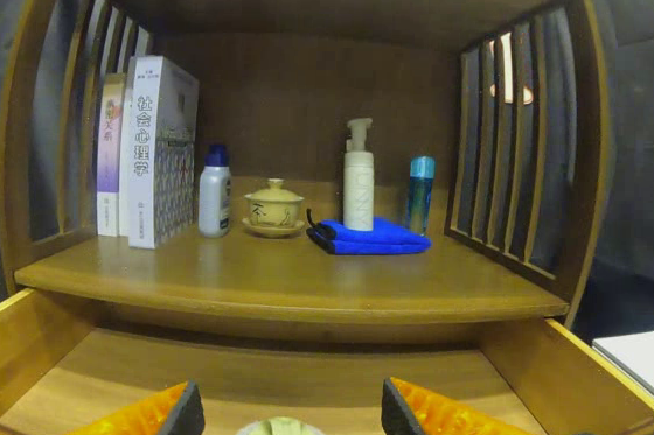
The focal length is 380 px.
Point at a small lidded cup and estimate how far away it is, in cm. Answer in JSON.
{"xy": [273, 208], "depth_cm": 49.8}
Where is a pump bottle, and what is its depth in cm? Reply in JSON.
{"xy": [360, 174], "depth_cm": 52.9}
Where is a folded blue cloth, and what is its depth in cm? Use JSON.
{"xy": [375, 238], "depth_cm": 46.2}
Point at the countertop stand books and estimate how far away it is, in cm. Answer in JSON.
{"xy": [150, 152], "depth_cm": 39.6}
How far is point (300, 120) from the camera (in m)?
0.60
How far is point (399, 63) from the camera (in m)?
0.57
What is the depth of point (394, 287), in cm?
34.0
